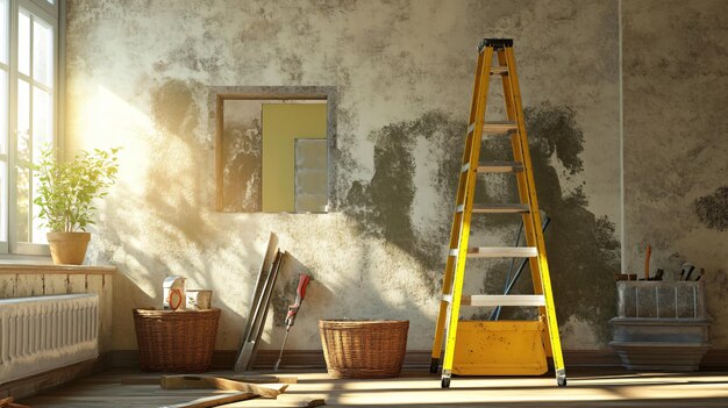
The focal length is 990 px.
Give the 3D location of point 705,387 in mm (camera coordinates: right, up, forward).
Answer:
(1913, -1030, 5570)

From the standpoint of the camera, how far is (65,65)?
282 inches

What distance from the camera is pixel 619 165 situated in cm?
707

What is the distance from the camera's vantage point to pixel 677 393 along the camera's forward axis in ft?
17.4

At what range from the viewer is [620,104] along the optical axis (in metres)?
7.07

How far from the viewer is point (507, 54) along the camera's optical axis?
611cm

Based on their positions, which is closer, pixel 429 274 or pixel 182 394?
pixel 182 394

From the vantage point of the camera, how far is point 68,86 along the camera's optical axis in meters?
7.18

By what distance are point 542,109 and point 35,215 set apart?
11.7ft

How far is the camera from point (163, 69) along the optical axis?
716cm

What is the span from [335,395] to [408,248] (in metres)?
1.91

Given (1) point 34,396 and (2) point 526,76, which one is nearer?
(1) point 34,396

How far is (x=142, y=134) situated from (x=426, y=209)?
2.11 m

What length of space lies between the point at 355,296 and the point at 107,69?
2.43 meters

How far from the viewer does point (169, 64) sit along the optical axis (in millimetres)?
7156

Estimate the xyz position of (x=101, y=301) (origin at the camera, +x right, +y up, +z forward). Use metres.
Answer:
(-1.78, -0.66, 6.76)

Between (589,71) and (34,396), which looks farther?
(589,71)

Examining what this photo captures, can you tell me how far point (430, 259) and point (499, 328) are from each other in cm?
90

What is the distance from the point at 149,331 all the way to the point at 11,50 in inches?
79.1

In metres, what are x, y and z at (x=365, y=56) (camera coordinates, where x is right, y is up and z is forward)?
(0.01, 1.06, 7.12)

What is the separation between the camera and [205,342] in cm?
670
